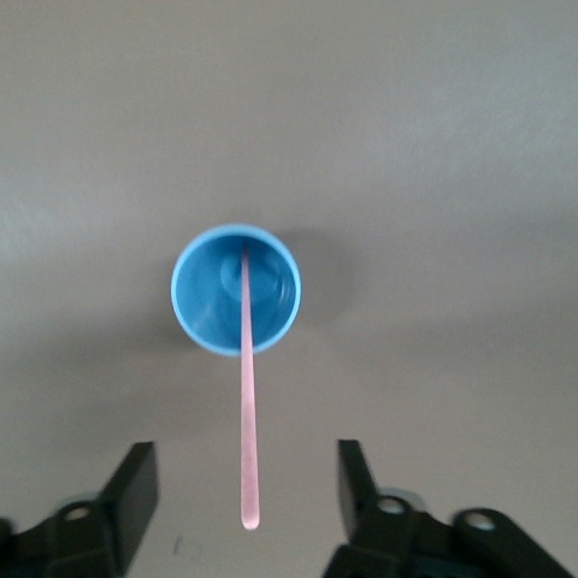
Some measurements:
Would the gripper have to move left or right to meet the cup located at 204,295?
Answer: Confirmed: left.
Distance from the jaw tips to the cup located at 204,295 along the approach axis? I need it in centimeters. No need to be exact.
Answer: That'd be 18 centimeters.
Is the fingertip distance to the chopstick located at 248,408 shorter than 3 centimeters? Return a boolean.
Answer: false
